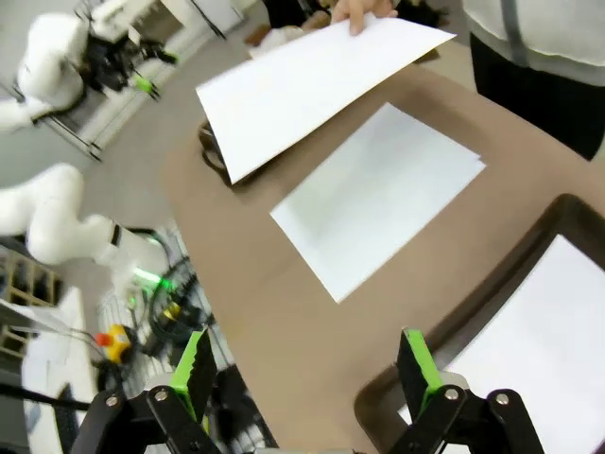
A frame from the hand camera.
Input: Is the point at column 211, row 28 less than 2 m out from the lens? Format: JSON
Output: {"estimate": false}
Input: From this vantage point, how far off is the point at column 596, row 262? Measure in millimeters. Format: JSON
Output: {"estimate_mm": 307}
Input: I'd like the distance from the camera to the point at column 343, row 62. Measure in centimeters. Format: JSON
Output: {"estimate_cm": 38.6}
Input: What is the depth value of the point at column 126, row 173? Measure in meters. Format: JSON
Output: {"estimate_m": 3.038}
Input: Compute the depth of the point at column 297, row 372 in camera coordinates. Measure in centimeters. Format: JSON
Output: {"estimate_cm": 44.5}
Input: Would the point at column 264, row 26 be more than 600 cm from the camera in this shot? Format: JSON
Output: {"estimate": false}
